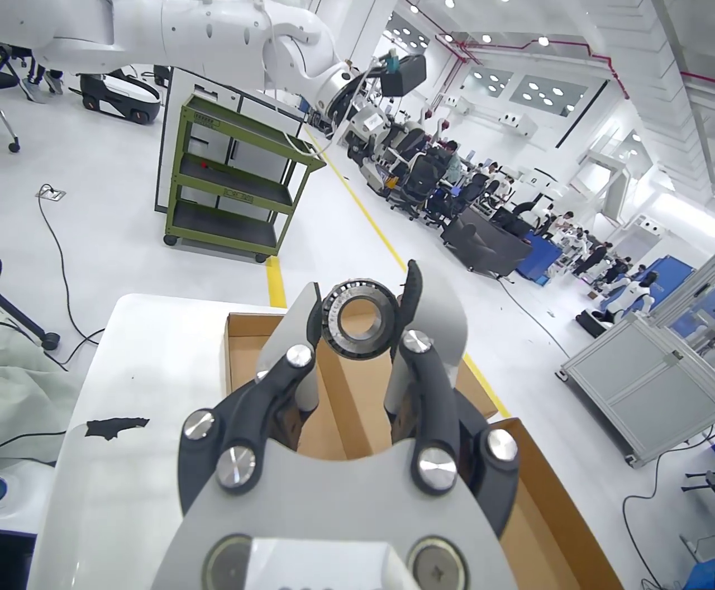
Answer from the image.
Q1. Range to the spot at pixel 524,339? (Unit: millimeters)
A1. Maybe 2463 millimeters.

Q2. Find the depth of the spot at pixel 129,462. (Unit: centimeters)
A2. Around 35.2 centimeters.

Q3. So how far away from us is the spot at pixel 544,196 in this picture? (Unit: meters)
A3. About 2.564 meters from the camera.

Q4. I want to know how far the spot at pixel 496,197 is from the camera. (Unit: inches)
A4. Around 123.5 inches.

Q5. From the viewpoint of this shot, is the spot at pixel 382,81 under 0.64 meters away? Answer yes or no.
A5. Yes

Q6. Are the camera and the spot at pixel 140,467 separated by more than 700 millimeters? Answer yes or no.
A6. No

